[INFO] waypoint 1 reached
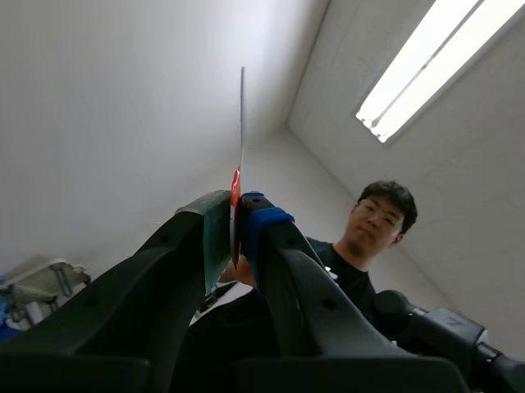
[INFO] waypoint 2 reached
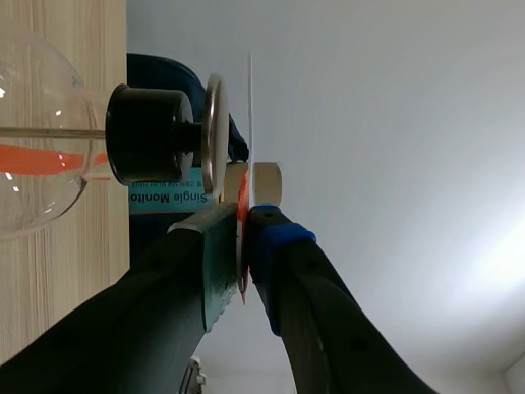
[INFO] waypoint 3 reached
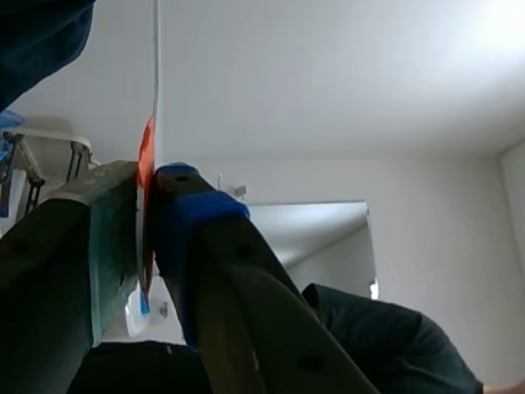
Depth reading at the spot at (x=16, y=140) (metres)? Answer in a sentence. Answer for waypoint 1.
The depth at the spot at (x=16, y=140) is 1.06 metres.
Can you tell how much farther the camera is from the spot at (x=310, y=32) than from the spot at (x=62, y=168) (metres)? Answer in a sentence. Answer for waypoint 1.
Compared with the spot at (x=62, y=168), the spot at (x=310, y=32) is farther from the lens by 0.40 metres.
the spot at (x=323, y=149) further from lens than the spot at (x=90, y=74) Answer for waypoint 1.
yes
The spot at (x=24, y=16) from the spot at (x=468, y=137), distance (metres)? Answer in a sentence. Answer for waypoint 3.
The direct distance between the spot at (x=24, y=16) and the spot at (x=468, y=137) works out to 2.23 metres.
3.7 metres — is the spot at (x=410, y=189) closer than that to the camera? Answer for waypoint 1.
yes
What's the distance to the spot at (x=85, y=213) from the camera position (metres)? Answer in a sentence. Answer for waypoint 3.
From where the picture was taken, the spot at (x=85, y=213) is about 0.10 metres away.
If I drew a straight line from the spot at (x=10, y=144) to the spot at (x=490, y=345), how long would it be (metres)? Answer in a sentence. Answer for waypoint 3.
Taking depth into account, the spot at (x=10, y=144) and the spot at (x=490, y=345) are 2.20 metres apart.
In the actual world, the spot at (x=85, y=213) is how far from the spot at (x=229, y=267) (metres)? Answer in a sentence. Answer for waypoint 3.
As the crow flies, the spot at (x=85, y=213) to the spot at (x=229, y=267) is 0.03 metres.
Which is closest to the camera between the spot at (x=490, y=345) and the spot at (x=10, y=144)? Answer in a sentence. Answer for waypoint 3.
Measured from the camera, the closer of the spot at (x=490, y=345) and the spot at (x=10, y=144) is the spot at (x=10, y=144).
